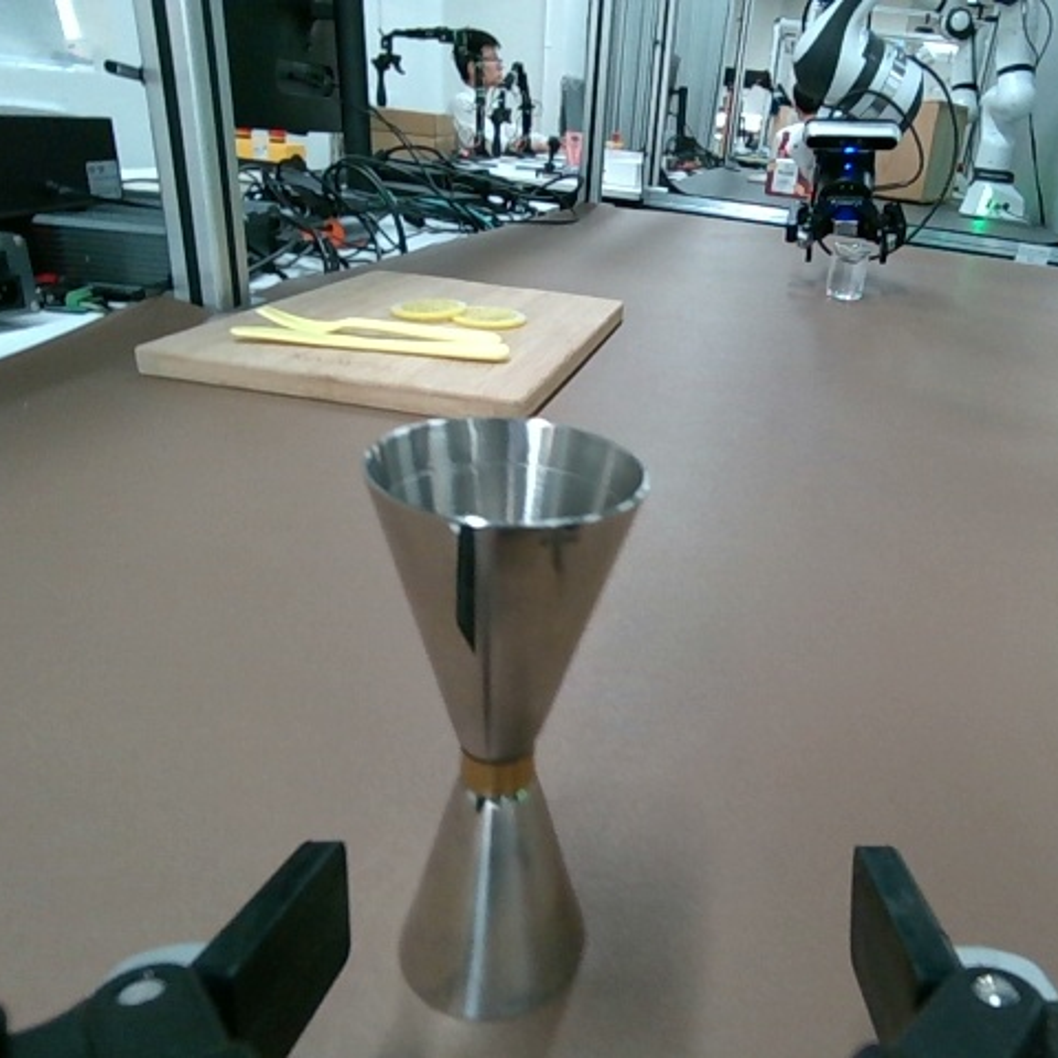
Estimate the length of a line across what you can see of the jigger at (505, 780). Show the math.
True size ≈ 12.3 cm
Endpoints: (505, 419), (505, 1017)
Apparent size = 1017 − 419 = 598 px
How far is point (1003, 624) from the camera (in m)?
0.352
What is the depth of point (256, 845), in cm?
20.9
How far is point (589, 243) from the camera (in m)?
1.236
